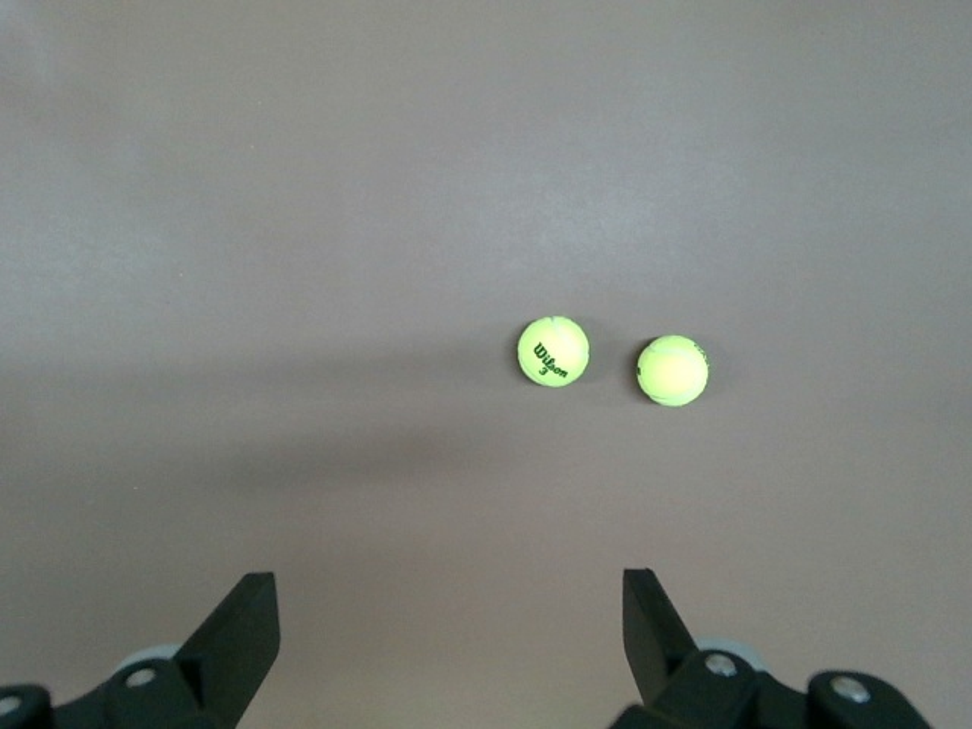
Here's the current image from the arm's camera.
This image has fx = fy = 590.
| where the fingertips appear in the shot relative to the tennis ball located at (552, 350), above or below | Below |
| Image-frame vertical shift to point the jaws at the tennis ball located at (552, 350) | Up |
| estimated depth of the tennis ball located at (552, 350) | 536 mm |
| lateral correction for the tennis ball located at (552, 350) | Right |
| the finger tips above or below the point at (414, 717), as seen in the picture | Above |
